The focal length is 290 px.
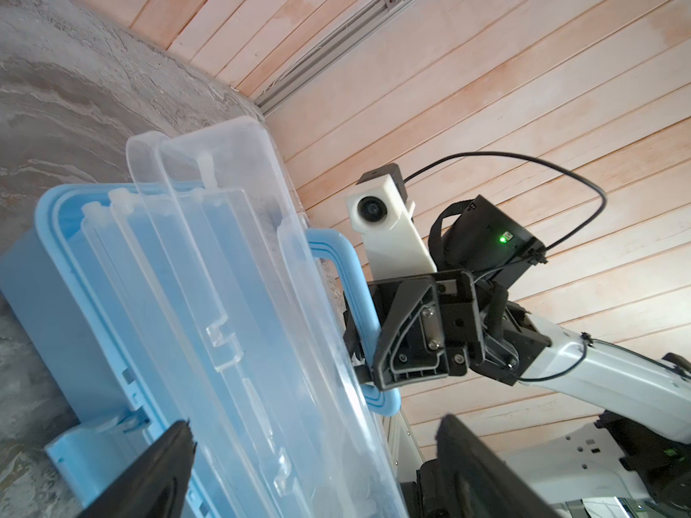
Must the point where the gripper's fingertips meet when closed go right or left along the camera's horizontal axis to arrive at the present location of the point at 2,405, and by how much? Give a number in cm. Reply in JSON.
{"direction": "left", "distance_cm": 18.0}

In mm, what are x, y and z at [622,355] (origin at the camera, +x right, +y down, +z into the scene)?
(288, 95, 338)

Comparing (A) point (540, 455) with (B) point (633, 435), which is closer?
(B) point (633, 435)

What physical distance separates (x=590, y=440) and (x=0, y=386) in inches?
22.25

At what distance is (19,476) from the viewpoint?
13.6 cm

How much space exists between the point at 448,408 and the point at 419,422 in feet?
0.278

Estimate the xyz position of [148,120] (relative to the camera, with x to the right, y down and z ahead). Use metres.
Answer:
(-0.235, -0.154, 0.325)

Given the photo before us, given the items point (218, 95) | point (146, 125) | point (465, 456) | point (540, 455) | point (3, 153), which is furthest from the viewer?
point (218, 95)

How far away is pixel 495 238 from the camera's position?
0.859 ft

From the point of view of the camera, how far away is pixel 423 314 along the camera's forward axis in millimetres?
205

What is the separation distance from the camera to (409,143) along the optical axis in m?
0.694

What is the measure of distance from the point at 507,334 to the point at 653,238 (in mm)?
560

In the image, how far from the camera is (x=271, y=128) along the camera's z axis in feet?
2.441

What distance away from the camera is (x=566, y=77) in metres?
0.626

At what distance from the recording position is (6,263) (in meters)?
0.146

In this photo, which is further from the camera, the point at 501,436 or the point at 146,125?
the point at 501,436

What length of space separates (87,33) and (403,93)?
22.53 inches

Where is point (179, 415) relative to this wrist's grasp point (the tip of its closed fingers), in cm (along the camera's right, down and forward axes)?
(-8.3, 2.9, 6.0)

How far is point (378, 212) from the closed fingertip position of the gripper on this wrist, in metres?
0.149

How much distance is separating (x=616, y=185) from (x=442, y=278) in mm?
638

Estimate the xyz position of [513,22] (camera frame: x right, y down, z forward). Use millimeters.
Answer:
(325, -434, 625)

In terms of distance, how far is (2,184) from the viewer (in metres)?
0.176

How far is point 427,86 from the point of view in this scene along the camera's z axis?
2.196ft

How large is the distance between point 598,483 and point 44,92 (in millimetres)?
669

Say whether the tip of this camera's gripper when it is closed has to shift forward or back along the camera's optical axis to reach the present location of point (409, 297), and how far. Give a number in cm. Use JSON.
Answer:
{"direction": "forward", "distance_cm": 10.8}

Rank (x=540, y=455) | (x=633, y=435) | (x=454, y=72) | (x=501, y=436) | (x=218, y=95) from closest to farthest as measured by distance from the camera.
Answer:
1. (x=633, y=435)
2. (x=540, y=455)
3. (x=218, y=95)
4. (x=454, y=72)
5. (x=501, y=436)

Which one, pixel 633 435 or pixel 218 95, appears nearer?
pixel 633 435
